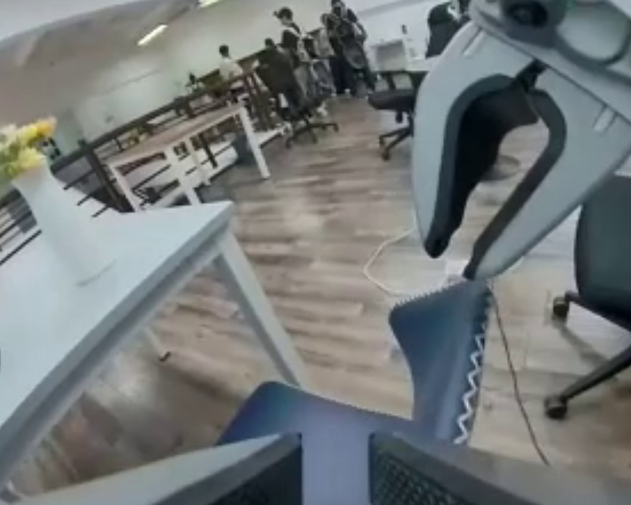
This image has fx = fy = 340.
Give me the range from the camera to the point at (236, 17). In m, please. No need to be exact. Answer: 4.94 metres.
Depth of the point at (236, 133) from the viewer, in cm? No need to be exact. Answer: 427 centimetres.
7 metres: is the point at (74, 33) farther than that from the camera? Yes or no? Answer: No.
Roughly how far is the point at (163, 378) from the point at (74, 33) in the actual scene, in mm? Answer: 5172 millimetres.
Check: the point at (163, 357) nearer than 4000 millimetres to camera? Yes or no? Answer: Yes.
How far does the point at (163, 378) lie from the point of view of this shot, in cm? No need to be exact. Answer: 147 centimetres.
